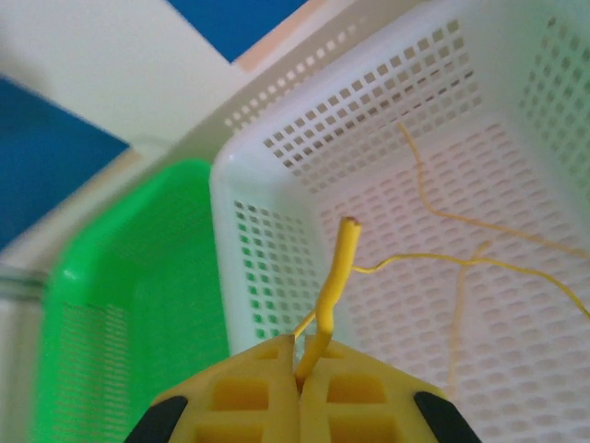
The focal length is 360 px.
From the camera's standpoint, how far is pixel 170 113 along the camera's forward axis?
32.4cm

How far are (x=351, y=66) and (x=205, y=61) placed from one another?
11.9 cm

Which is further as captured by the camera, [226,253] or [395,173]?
[395,173]

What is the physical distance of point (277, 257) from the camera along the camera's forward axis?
294 millimetres

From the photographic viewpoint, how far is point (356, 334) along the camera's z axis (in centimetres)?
29.5

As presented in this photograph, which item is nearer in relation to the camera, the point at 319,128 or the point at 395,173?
the point at 319,128

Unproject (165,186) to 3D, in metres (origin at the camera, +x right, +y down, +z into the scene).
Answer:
(-0.127, -0.033, 0.353)

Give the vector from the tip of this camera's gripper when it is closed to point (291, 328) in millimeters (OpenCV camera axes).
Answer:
(-4, 44, 172)

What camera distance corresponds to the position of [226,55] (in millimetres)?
291

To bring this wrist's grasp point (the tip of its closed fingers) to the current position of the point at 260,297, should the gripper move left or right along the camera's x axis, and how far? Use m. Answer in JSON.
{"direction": "left", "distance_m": 0.027}

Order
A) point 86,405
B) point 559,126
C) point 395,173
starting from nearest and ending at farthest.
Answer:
point 559,126 < point 395,173 < point 86,405

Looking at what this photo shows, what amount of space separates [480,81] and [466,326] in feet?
0.596

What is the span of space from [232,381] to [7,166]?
36.1 centimetres

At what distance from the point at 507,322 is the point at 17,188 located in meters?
0.437

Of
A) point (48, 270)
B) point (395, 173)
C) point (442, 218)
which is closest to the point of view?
point (442, 218)

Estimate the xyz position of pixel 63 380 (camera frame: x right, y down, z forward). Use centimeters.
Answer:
(-23.2, 15.9, 35.7)

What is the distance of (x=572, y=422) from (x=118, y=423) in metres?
0.398

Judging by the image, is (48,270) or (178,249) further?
(48,270)

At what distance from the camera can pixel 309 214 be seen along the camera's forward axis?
1.146 feet

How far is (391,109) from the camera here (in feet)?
0.941

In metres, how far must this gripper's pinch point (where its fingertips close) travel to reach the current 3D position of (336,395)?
0.023

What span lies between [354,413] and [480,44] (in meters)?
0.271

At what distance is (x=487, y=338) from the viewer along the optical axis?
0.247 m

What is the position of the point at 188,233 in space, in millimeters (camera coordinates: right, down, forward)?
(-122, 14, 413)

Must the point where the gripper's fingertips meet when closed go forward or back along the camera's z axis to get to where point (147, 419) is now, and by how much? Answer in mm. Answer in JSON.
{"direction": "back", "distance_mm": 35}

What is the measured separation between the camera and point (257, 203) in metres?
0.306

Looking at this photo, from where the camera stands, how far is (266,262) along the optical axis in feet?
0.926
